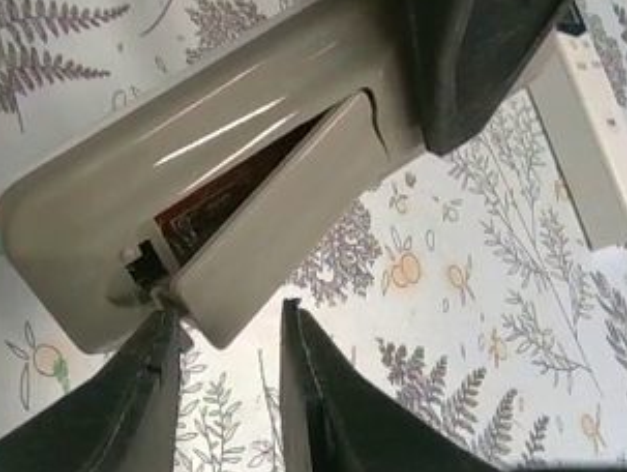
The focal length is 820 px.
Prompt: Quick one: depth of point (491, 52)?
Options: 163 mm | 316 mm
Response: 163 mm

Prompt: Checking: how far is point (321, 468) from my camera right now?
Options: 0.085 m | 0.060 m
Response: 0.085 m

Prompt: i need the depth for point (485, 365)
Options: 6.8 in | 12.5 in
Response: 12.5 in

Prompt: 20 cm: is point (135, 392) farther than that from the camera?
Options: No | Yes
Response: No

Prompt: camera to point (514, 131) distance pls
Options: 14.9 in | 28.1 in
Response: 14.9 in

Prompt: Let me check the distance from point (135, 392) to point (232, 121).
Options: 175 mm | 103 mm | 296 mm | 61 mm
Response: 61 mm

